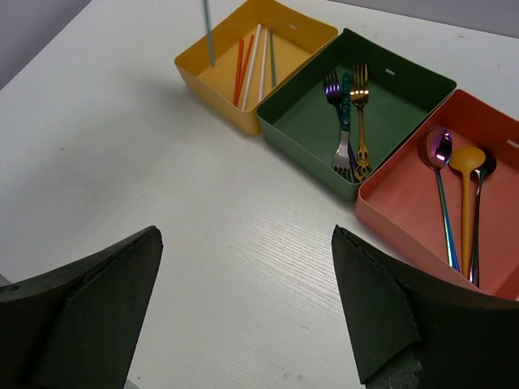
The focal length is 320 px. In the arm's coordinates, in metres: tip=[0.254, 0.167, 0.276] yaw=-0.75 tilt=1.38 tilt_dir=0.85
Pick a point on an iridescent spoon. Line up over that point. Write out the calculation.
Iridescent spoon: pixel (436, 145)
Going straight down, the gripper lands at: (291, 314)
Error right in the picture ≈ 0.202 m
Error up in the picture ≈ 0.202 m
Picture right, in the arm's axes = (cos(yaw), sin(yaw)) = (cos(-0.75), sin(-0.75)) = (0.732, -0.682)
Picture up, in the arm's axes = (-sin(yaw), cos(yaw)) = (0.682, 0.732)
Move = error right × picture right + error up × picture up = 0.202 × (0.732, -0.682) + 0.202 × (0.682, 0.732) = (0.286, 0.010) m
Target = tip + move = (0.254, 0.167) + (0.286, 0.010) = (0.540, 0.177) m
Distance to move = √(0.286² + 0.010²) = 0.286 m
Lined up to begin with (within 0.02 m)? 0.286 ≥ 0.02, so no
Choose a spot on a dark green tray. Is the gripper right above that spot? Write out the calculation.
Dark green tray: pixel (298, 119)
Going straight down, the gripper lands at: (291, 314)
Error right in the picture ≈ 0.024 m
Error up in the picture ≈ 0.286 m
Picture right, in the arm's axes = (cos(yaw), sin(yaw)) = (cos(-0.75), sin(-0.75)) = (0.732, -0.682)
Picture up, in the arm's axes = (-sin(yaw), cos(yaw)) = (0.682, 0.732)
Move = error right × picture right + error up × picture up = 0.024 × (0.732, -0.682) + 0.286 × (0.682, 0.732) = (0.213, 0.193) m
Target = tip + move = (0.254, 0.167) + (0.213, 0.193) = (0.467, 0.360) m
Distance to move = √(0.213² + 0.193²) = 0.287 m
Lined up (within 0.02 m)? 0.287 ≥ 0.02, so no
